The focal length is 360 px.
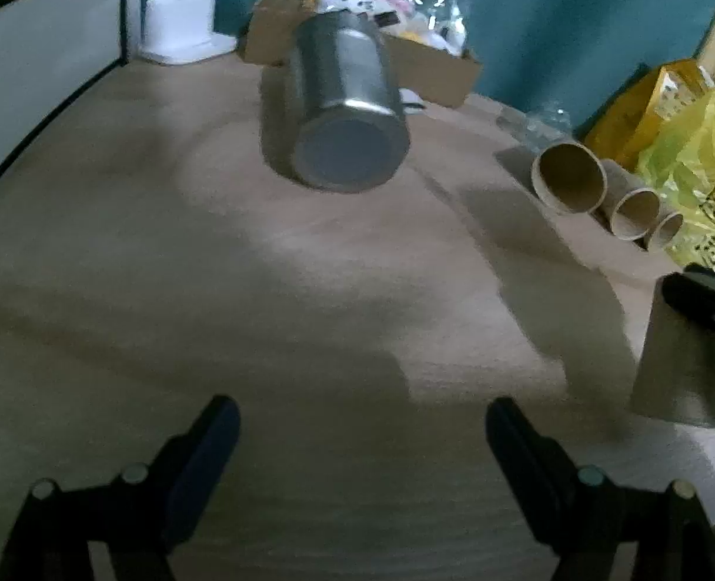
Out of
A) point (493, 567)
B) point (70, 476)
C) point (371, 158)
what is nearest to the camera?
point (70, 476)

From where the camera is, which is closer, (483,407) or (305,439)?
(305,439)

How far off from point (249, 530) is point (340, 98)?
0.203 metres

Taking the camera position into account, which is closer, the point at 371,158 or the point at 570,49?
the point at 371,158

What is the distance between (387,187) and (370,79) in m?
0.078

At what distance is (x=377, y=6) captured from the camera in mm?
290

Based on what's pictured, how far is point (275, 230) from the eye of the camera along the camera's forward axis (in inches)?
7.62

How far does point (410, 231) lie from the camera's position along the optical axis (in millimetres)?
222

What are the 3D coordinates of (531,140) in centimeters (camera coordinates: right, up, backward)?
(21.5, 18.9, -38.7)

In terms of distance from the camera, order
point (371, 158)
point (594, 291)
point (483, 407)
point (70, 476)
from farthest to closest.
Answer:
point (594, 291), point (371, 158), point (483, 407), point (70, 476)

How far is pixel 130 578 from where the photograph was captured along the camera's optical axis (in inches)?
1.54

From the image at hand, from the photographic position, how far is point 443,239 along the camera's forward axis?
227mm

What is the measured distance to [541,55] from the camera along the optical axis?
0.408 meters

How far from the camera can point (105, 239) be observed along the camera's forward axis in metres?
0.161

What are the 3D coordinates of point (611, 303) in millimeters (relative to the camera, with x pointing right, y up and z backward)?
(211, -8, -248)

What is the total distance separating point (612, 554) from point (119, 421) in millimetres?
163

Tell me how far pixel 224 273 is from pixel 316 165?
3.28 inches

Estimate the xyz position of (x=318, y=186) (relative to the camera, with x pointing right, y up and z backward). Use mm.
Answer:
(-24, 65, -218)

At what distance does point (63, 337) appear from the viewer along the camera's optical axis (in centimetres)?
12.5

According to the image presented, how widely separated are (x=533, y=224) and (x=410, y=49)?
0.224 metres

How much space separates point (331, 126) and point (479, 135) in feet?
0.785

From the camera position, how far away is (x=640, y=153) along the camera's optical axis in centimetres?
37.4

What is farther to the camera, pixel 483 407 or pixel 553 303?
pixel 553 303
